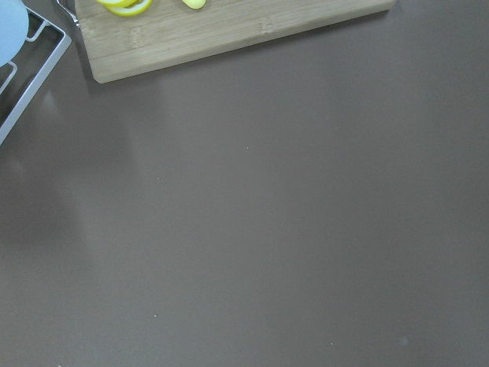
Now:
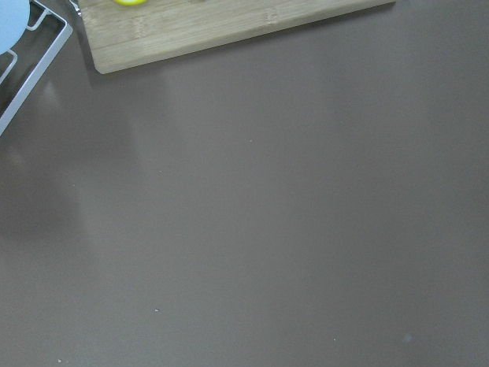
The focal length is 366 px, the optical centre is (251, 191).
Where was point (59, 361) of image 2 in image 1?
[59, 366]
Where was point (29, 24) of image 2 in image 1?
[29, 36]
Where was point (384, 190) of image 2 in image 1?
[379, 196]
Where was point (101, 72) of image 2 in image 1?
[100, 82]
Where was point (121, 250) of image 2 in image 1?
[120, 257]
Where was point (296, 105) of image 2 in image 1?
[291, 112]
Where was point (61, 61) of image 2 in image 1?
[59, 71]
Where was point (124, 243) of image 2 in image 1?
[123, 250]
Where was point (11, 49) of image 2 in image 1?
[11, 60]
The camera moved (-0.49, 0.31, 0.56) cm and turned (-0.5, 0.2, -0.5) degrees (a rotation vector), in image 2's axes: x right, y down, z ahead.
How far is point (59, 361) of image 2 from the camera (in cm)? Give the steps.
Match in image 1: (59, 366)
Lens distortion: small
Without the rotation = (59, 366) rotated by (0.5, -0.2, 0.5) degrees = (57, 361)
Disparity in x = 57 - 59 = -2 px, too small to triangulate
Depth by eye ~ 37.0 cm
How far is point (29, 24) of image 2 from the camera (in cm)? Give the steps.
Match in image 1: (29, 36)
Lens distortion: small
Without the rotation = (29, 36) rotated by (0.5, -0.2, 0.5) degrees = (28, 30)
Disparity in y = 30 - 24 = 6 px, too small to triangulate
Depth by eye ~ 36.7 cm
